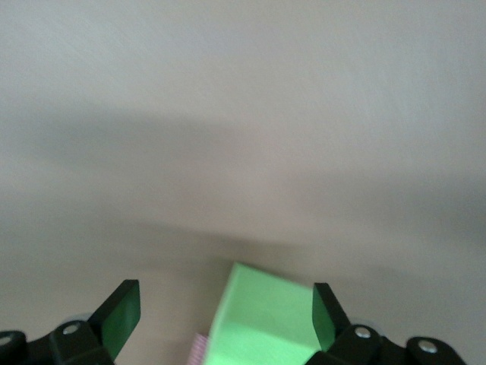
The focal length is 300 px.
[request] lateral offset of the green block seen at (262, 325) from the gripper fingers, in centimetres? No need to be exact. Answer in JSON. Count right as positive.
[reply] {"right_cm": 2}
